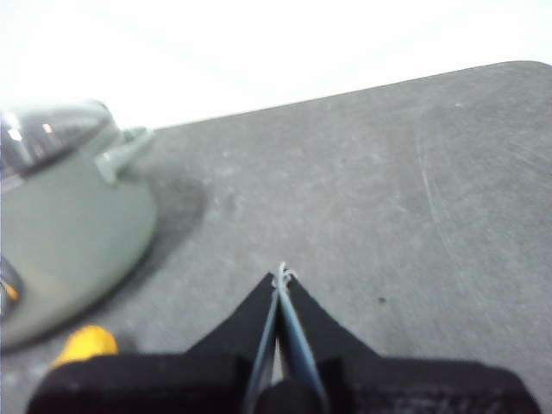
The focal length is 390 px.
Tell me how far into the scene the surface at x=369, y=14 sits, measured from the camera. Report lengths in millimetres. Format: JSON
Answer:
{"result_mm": 650}
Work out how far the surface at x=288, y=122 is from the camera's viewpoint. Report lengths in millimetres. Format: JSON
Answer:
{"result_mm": 659}
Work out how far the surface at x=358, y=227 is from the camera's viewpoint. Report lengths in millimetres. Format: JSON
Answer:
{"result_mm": 375}
